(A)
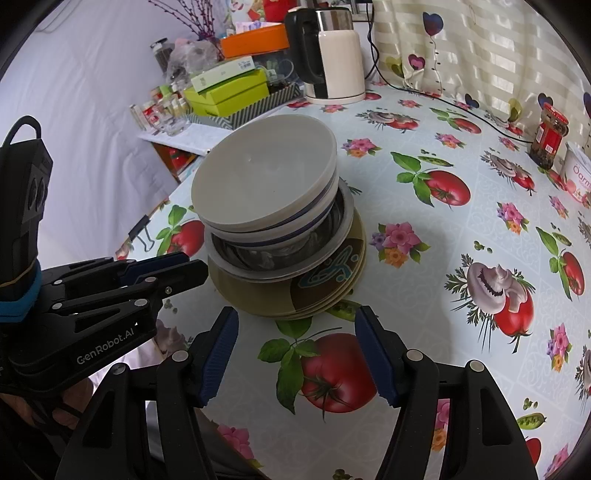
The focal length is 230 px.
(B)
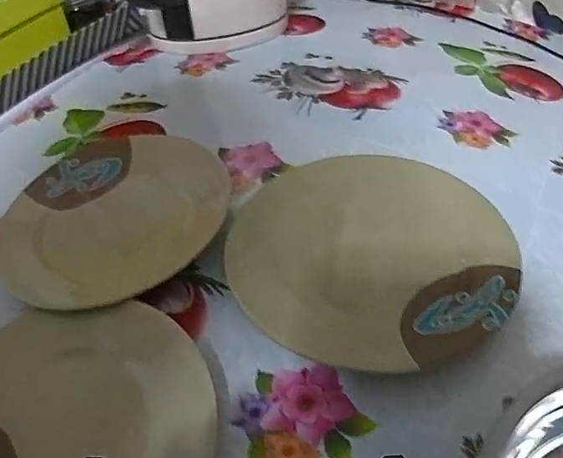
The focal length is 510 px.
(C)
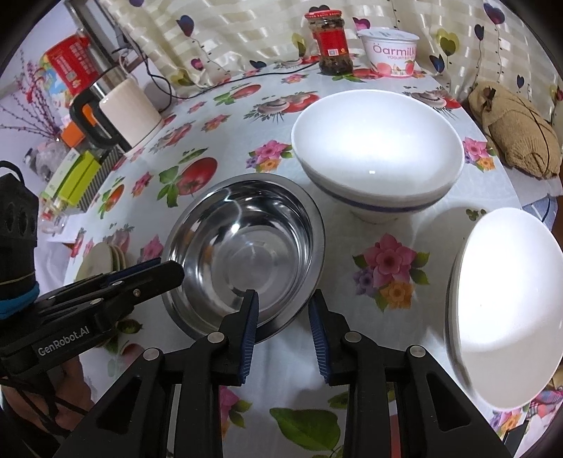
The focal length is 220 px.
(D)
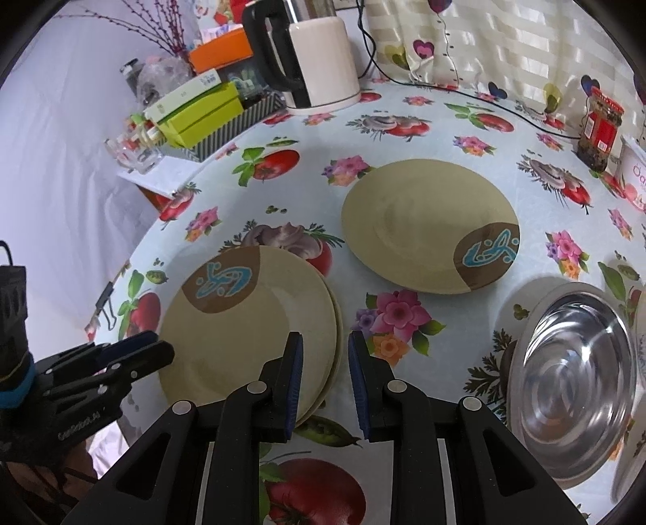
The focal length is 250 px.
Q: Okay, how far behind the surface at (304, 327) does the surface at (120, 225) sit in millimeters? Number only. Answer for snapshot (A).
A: 700
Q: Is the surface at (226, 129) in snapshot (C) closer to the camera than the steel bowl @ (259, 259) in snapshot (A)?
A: No.
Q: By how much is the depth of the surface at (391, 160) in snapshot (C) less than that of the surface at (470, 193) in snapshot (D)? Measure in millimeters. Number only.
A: 46
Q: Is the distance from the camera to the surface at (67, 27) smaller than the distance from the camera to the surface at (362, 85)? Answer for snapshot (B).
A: No.
